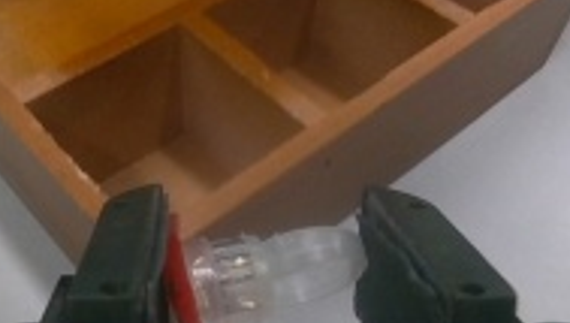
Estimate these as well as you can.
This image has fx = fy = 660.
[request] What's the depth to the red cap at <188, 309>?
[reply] It's roughly 8.1 cm from the lens.
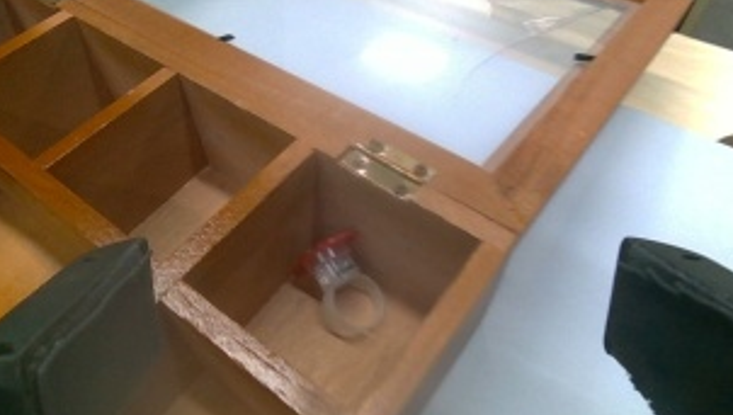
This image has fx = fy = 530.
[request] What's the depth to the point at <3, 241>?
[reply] It's roughly 19.7 cm from the lens.
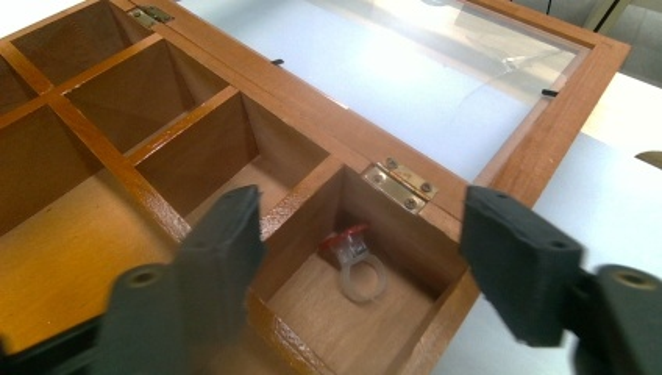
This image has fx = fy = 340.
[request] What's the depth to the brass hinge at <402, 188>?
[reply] It's roughly 12.6 cm from the lens.
